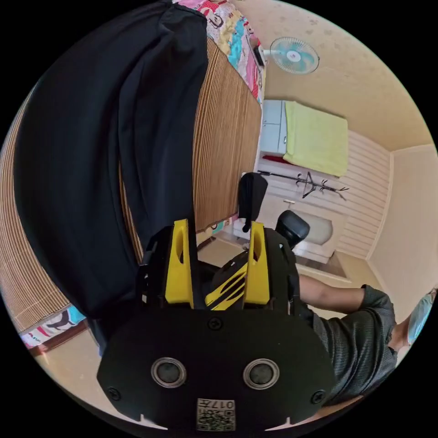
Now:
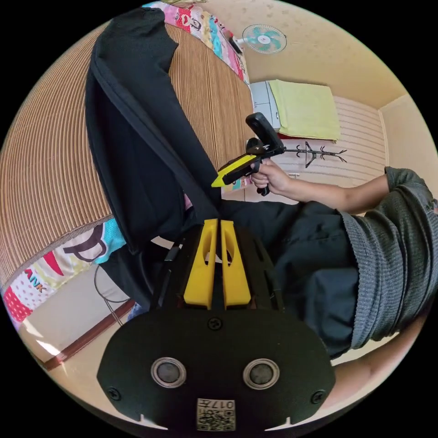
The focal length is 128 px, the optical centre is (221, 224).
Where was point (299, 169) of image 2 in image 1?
[296, 197]
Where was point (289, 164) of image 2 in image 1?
[286, 190]
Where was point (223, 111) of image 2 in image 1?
[218, 140]
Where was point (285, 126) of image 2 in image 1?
[291, 153]
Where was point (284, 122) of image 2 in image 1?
[290, 149]
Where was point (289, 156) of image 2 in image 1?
[288, 183]
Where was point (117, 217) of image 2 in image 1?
[76, 305]
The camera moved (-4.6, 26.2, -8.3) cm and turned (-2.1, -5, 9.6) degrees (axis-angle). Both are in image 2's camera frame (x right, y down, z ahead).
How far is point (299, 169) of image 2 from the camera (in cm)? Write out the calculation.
Match in image 1: (296, 197)
Lens distortion: too large to triangulate
Depth ≈ 205.7 cm
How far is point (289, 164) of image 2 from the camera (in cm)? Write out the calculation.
Match in image 1: (286, 190)
Lens distortion: too large to triangulate
Depth ≈ 212.8 cm
